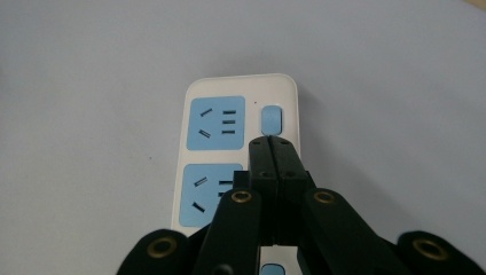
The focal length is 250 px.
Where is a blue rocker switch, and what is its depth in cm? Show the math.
Pixel: (272, 119)
Opposite edges: (261, 120), (281, 120)
Size in pixels = 281 − 261 = 20 px
Real size ≈ 1.1 cm
Distance from the camera = focal length × real size ÷ size in pixels = 250 × 1.1 ÷ 20 = 13.8 cm
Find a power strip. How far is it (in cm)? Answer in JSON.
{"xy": [241, 86], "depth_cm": 15.4}
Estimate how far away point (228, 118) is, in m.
0.147
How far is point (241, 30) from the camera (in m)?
0.203
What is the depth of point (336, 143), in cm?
16.0
